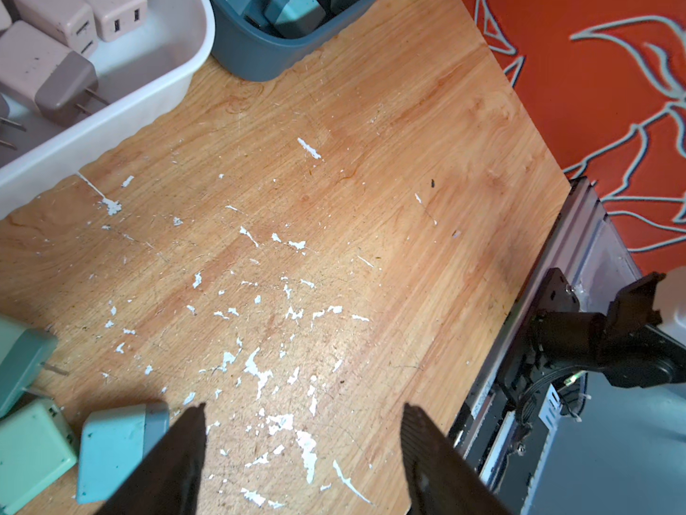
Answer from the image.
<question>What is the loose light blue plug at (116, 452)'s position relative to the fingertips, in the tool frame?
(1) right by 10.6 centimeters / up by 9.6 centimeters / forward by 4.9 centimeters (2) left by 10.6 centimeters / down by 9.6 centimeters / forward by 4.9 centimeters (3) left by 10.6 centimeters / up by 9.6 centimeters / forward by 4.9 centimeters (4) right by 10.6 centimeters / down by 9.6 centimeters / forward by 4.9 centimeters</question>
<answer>2</answer>
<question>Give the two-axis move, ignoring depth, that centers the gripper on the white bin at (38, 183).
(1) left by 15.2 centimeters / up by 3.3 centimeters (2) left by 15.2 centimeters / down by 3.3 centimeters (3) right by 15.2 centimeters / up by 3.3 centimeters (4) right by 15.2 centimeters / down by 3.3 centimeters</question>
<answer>1</answer>
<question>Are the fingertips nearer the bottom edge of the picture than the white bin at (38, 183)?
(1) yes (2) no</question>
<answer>1</answer>
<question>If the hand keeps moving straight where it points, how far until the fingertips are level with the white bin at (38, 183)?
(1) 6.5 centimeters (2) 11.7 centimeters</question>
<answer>2</answer>
